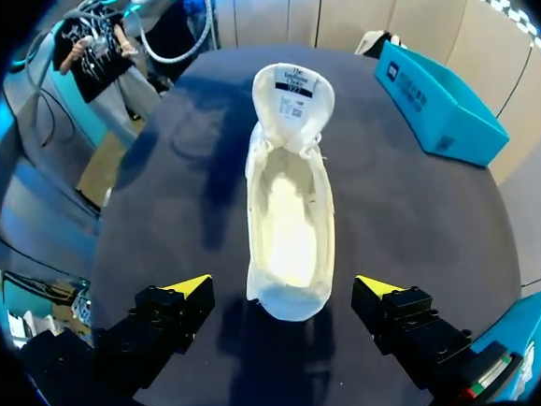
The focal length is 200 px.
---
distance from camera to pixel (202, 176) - 12 in
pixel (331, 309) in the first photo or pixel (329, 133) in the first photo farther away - Pixel (329, 133) in the first photo
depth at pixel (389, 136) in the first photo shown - 13 in
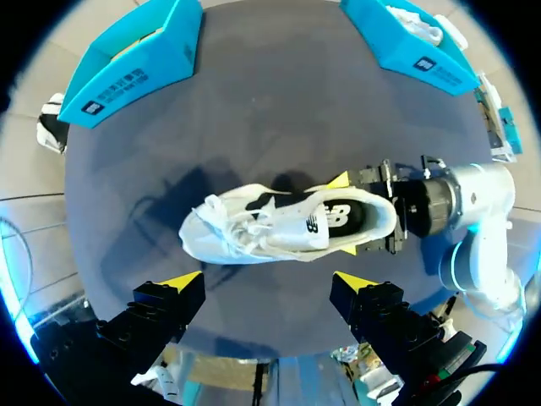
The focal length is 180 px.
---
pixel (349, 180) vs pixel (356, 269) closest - Pixel (349, 180)
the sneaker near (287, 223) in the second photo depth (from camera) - 7 in
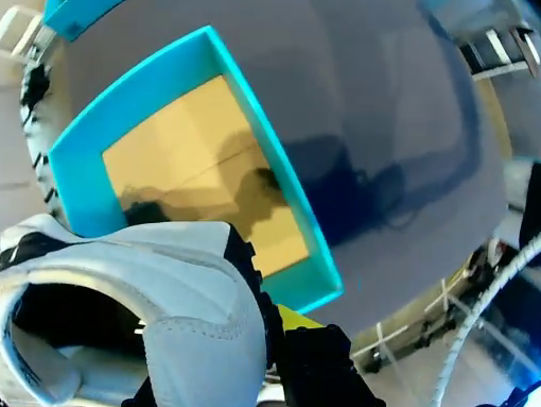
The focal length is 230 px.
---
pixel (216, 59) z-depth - 11 in
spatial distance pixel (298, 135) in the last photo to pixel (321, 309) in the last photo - 13 in
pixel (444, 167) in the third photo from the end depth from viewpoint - 12 in
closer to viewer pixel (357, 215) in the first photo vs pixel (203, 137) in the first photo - Pixel (357, 215) in the first photo
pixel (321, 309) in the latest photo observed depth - 16 in
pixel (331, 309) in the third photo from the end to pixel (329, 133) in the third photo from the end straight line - 11 in
